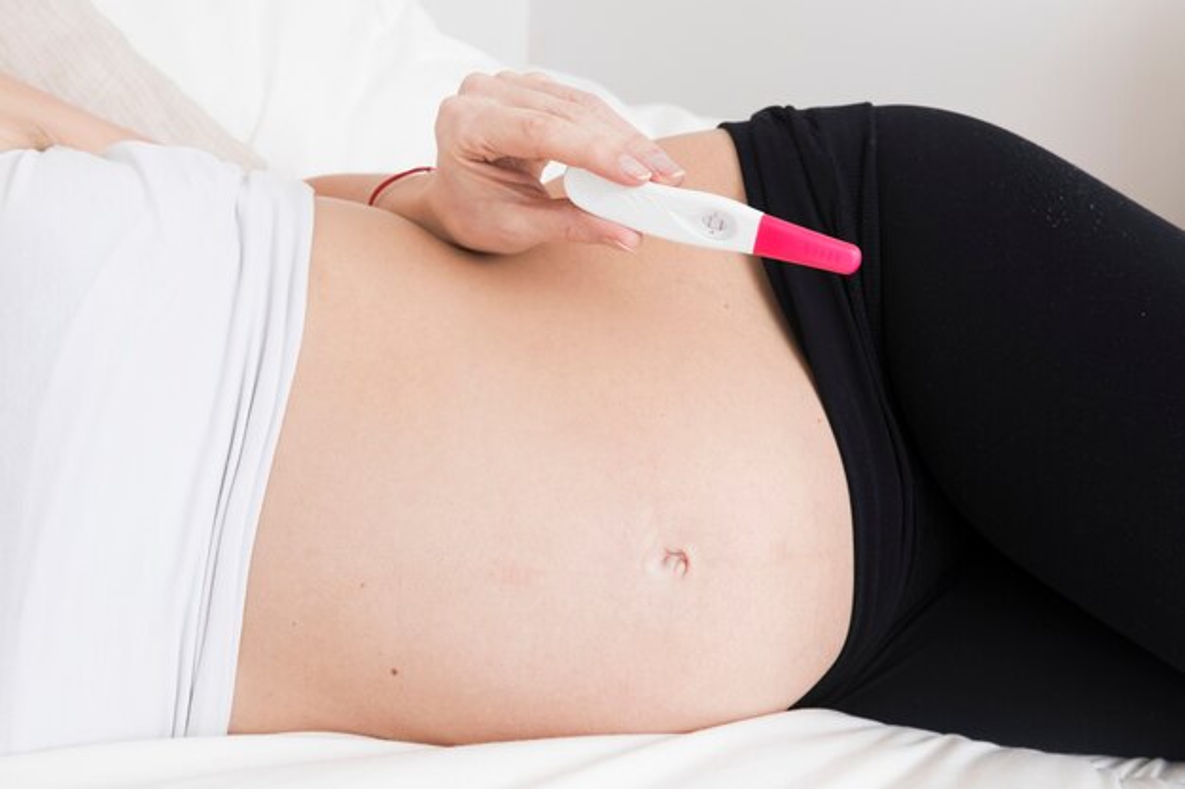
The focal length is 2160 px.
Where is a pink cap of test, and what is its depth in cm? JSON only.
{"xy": [803, 246], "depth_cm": 97.2}
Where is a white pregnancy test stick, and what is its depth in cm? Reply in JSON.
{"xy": [708, 220], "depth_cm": 97.9}
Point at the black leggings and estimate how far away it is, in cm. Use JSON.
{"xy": [996, 428], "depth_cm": 104.3}
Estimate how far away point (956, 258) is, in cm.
105.8
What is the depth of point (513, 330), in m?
1.045
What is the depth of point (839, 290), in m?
1.093
